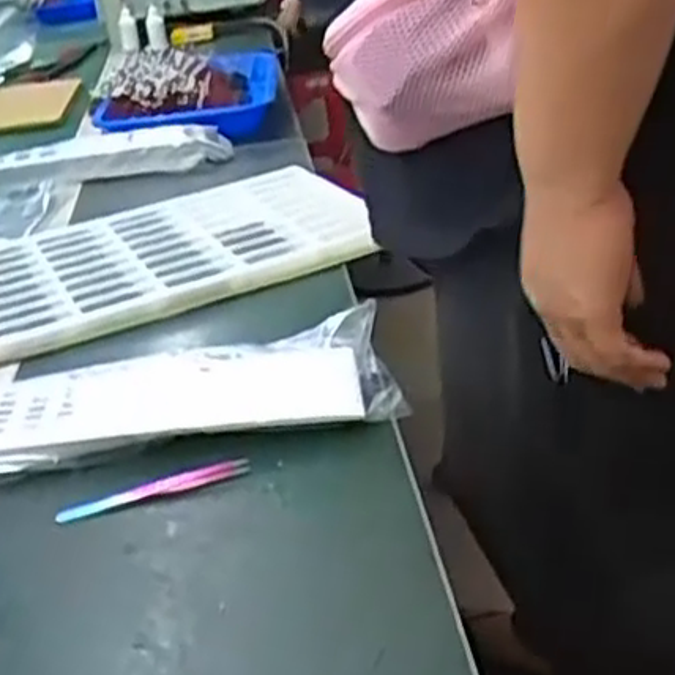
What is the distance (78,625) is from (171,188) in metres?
0.82

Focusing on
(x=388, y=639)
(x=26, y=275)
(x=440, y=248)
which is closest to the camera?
(x=388, y=639)

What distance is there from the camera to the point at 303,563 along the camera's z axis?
1.959ft

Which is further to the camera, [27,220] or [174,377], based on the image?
[27,220]

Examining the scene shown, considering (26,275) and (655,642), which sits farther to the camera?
(26,275)

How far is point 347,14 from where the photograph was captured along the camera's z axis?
0.65m

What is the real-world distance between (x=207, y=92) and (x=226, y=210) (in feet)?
1.43

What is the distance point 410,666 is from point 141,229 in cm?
64.0

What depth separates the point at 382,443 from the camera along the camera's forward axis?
0.69 metres

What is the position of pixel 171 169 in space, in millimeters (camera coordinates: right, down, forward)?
(-214, -216, 1288)

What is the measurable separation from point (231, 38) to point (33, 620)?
1666 mm

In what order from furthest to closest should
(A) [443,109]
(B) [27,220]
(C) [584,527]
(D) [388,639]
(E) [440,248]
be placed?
(B) [27,220] → (C) [584,527] → (E) [440,248] → (A) [443,109] → (D) [388,639]

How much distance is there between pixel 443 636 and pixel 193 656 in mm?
133

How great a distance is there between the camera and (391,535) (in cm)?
60.7

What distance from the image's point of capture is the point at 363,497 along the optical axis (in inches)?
25.23

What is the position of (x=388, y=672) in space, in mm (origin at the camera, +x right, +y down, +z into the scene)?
(26, 170, 520)

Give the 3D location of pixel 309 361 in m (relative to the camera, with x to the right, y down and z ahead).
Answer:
(-0.021, 0.018, 0.768)

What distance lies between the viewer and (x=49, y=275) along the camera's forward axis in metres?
0.98

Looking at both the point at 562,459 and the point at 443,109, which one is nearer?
the point at 443,109

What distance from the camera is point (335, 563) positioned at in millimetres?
597

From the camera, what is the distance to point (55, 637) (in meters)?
0.56

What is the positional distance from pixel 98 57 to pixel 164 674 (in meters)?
1.66

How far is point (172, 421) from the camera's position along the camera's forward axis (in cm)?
70.6
